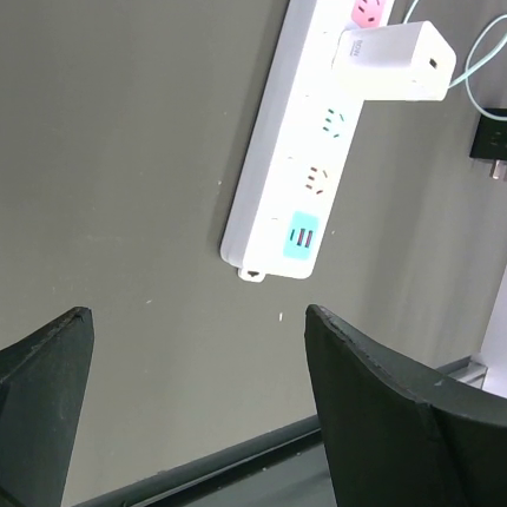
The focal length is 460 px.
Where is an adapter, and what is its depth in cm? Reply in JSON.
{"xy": [402, 63], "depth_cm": 27.2}
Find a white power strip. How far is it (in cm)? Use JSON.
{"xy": [308, 117], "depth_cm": 30.8}
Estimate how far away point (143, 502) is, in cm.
36.3
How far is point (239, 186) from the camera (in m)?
0.318
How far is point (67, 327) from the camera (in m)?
0.123
